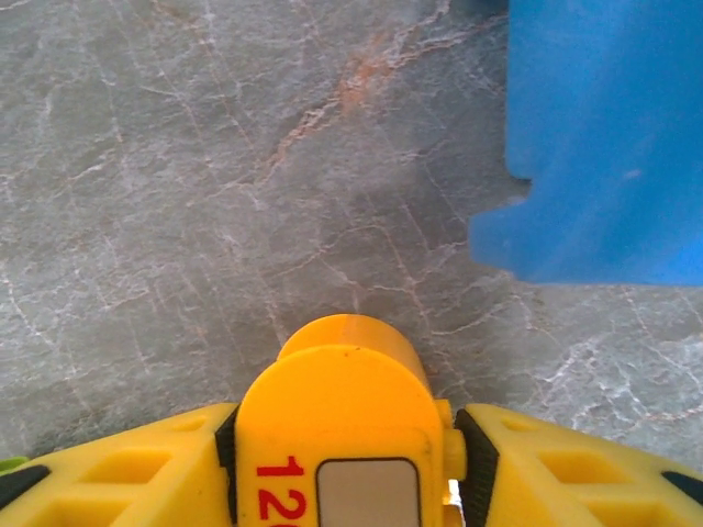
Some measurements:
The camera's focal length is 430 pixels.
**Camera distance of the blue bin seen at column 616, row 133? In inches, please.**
3.9

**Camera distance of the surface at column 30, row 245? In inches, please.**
4.4

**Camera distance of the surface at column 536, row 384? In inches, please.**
4.2

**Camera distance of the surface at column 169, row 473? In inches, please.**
2.4

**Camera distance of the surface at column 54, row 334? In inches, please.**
4.5

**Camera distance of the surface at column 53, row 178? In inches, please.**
4.4

